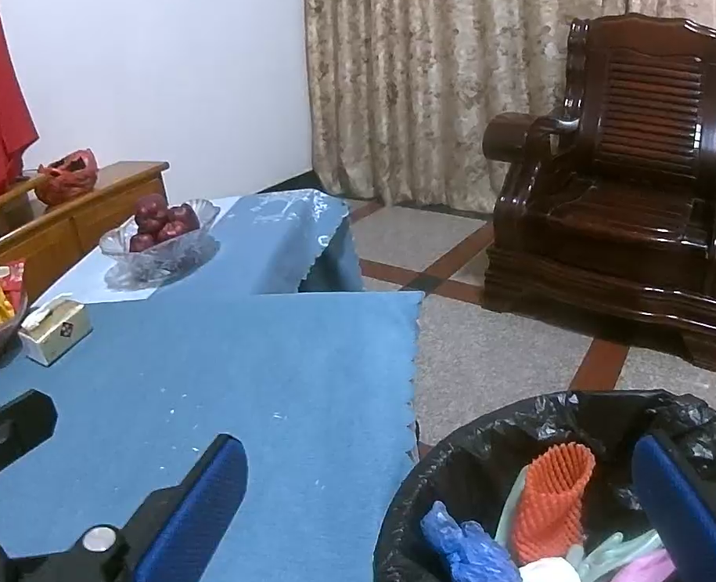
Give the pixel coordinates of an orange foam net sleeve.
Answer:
(553, 497)

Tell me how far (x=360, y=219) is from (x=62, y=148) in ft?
4.964

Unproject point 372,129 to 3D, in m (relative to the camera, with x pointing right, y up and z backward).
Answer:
(0.063, 0.880, -2.538)

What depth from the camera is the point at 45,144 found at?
5.142 feet

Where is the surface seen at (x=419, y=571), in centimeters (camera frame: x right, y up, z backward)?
(3.9, -21.0, -31.6)

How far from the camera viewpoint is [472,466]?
1.348 ft

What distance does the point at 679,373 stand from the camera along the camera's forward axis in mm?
1122

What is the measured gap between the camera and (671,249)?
1.089 metres

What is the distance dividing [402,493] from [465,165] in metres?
2.152

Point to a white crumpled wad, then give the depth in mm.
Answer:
(548,580), 322 mm

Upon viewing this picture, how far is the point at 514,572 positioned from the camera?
1.008ft

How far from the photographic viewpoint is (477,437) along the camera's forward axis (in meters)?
0.420

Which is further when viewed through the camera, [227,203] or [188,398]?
[227,203]

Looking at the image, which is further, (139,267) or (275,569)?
(139,267)

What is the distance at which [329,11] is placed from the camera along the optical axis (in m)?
2.388

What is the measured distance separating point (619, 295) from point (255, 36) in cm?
217.6

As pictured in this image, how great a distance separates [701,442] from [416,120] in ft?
7.434

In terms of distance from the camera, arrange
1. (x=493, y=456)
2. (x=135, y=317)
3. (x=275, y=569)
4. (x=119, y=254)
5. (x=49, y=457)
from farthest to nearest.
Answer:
(x=119, y=254)
(x=135, y=317)
(x=49, y=457)
(x=493, y=456)
(x=275, y=569)

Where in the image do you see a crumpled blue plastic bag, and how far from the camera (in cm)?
[470, 552], 32.0 cm

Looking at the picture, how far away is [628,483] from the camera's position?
397 millimetres
